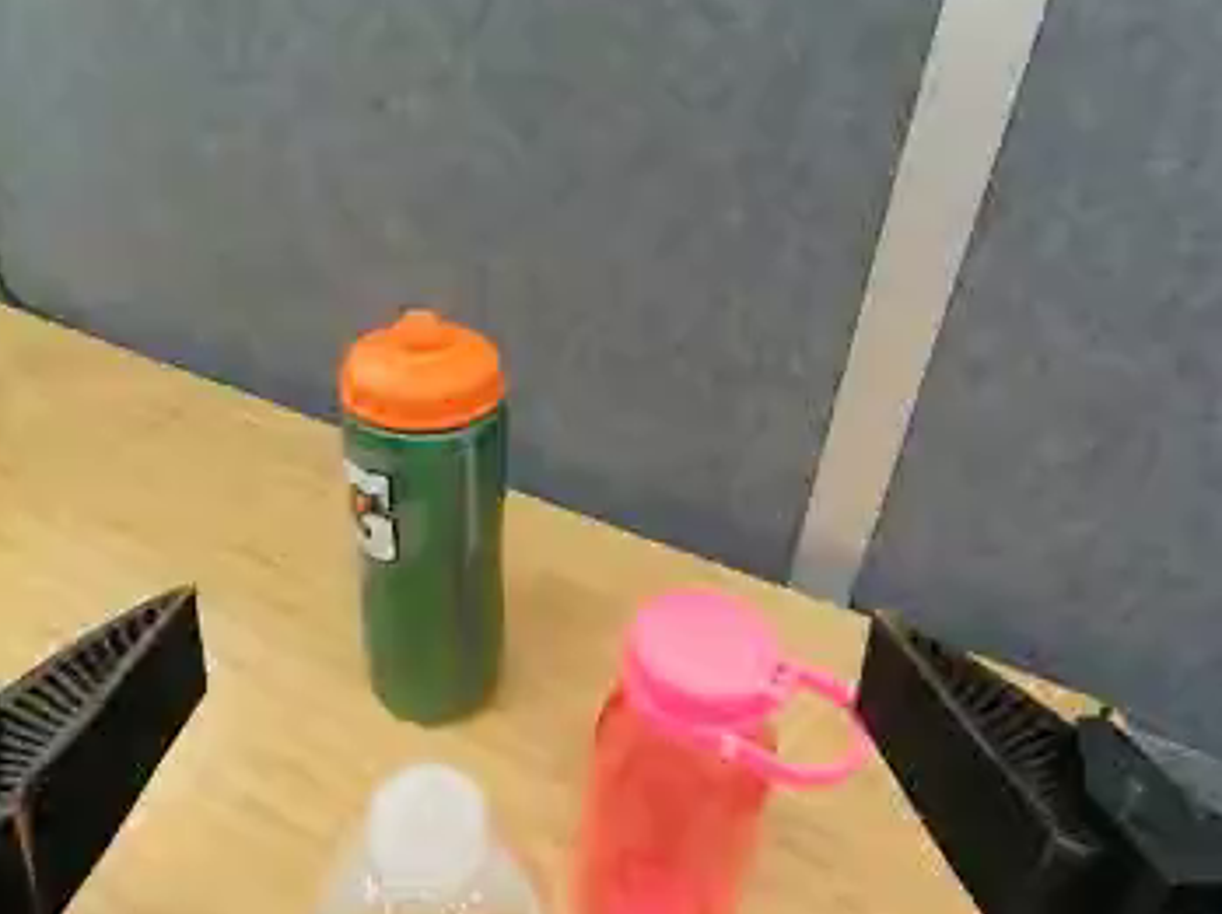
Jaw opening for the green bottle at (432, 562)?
Approx. 67 millimetres.
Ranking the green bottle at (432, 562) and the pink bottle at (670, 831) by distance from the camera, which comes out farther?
The green bottle.
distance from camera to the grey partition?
Approx. 505 millimetres.
